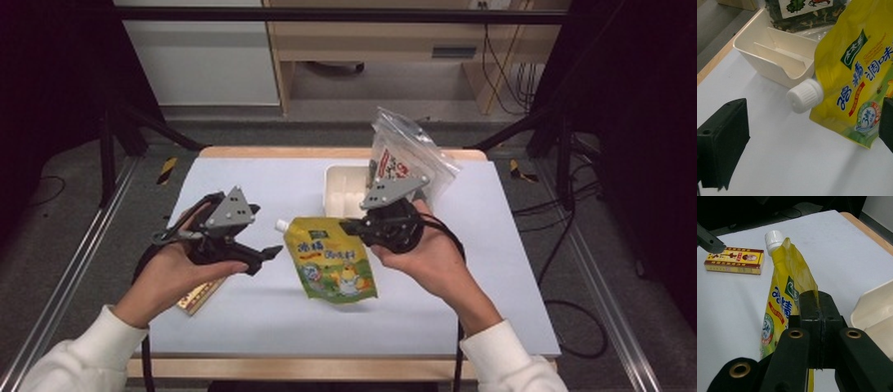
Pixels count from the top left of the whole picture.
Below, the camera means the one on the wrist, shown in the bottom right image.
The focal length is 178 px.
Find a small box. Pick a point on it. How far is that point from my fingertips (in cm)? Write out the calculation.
Where the fingertips would meet: at (811, 304), depth ≈ 11.2 cm
Small box: at (735, 260), depth ≈ 38.7 cm
Forward = object depth - fingertip depth = 38.7 - 11.2 = 27.5 cm
Right of the fingertips ≈ -14.4 cm
Down from the fingertips ≈ -7.8 cm
Straight-line distance = sqrt(forward^2 + right^2 + down^2) = sqrt(27.5^2 + (-14.4)^2 + (-7.8)^2) = 32.0 cm
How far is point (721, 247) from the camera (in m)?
0.164
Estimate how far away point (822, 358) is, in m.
0.082
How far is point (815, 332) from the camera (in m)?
0.081
